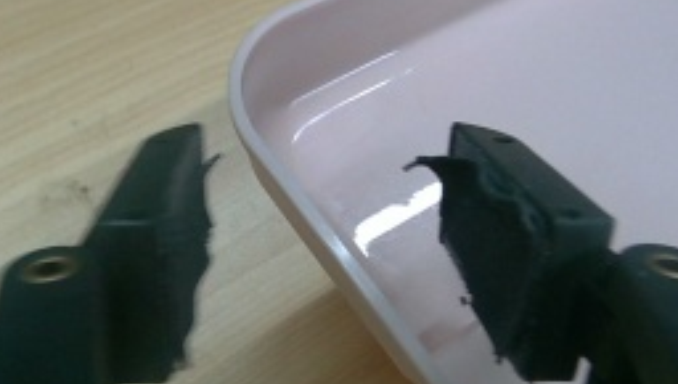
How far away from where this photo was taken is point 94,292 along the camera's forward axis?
67 mm

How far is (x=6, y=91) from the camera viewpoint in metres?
0.224

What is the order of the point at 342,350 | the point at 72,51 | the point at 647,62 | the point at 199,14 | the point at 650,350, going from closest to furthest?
1. the point at 650,350
2. the point at 647,62
3. the point at 342,350
4. the point at 72,51
5. the point at 199,14

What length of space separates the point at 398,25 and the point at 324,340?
0.368ft

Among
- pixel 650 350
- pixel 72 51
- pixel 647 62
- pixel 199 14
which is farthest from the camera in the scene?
pixel 199 14

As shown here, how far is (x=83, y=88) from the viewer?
0.231 meters

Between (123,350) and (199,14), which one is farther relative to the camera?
(199,14)

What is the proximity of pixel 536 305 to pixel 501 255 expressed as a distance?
1.0 centimetres

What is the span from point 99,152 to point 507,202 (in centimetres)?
18.1

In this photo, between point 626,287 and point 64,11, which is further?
point 64,11

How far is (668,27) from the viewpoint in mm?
176

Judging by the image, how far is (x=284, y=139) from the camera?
5.21 inches

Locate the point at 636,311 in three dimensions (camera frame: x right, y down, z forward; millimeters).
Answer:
(34, 13, 68)

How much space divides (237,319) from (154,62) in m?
0.118

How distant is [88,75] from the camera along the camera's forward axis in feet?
0.768

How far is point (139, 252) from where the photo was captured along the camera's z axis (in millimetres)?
77

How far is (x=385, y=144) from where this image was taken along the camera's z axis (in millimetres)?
139

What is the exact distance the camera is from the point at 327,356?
7.92 inches

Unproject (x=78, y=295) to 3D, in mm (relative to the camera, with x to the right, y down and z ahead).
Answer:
(-31, 12, 66)

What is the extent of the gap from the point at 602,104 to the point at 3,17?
0.238 m

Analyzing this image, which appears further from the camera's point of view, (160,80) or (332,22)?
(160,80)

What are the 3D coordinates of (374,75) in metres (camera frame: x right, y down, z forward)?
(0.009, -0.030, 0.148)

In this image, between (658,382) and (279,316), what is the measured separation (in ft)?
0.509
